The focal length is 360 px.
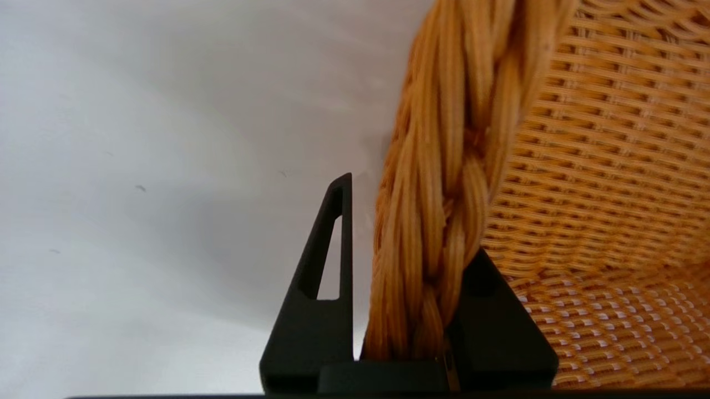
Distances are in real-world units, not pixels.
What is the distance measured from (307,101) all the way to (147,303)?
0.371 ft

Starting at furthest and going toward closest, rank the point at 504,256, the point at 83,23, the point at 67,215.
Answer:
the point at 504,256
the point at 67,215
the point at 83,23

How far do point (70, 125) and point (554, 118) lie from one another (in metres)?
0.168

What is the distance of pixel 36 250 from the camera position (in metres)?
0.132

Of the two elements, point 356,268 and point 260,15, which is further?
point 356,268

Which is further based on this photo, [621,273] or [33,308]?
[621,273]

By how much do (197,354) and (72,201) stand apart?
9.5 cm

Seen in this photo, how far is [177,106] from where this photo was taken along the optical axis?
12.0 cm

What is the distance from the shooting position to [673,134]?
13.9 centimetres

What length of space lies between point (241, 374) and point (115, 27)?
170 millimetres

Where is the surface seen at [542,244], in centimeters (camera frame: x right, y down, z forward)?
(8.0, 1.8, 15.7)

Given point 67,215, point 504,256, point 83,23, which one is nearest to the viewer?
point 83,23

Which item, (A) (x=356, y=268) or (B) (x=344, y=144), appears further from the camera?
(A) (x=356, y=268)

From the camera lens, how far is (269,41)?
0.118m

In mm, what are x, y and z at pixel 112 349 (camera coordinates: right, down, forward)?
(-114, 67, 163)

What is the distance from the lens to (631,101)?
0.431 feet

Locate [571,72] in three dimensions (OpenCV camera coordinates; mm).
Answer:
(75, -47, 126)

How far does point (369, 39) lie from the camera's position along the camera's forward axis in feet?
0.412

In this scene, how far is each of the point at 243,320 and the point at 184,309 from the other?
27mm

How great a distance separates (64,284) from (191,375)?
0.254 ft

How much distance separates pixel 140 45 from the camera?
4.29 inches

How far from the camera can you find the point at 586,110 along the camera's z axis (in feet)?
0.434

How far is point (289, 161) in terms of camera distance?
0.141 meters
